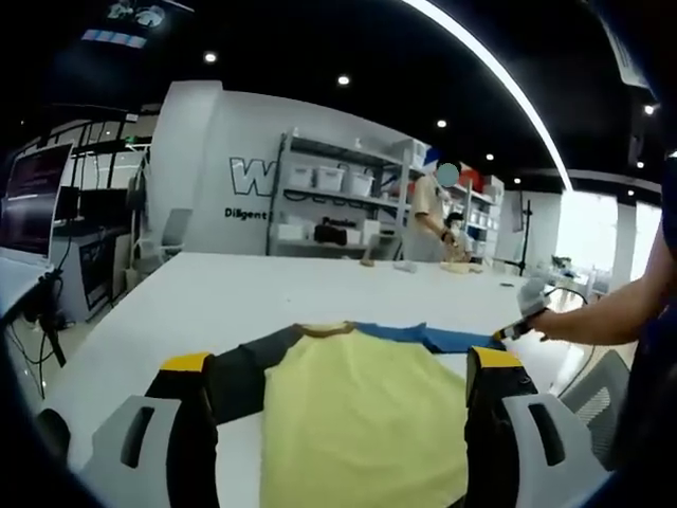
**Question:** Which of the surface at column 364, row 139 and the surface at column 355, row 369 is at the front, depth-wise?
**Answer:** The surface at column 355, row 369

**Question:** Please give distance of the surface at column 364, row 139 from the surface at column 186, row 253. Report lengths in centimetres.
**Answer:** About 292.6 cm

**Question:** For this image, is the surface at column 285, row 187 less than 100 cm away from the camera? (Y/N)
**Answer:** N

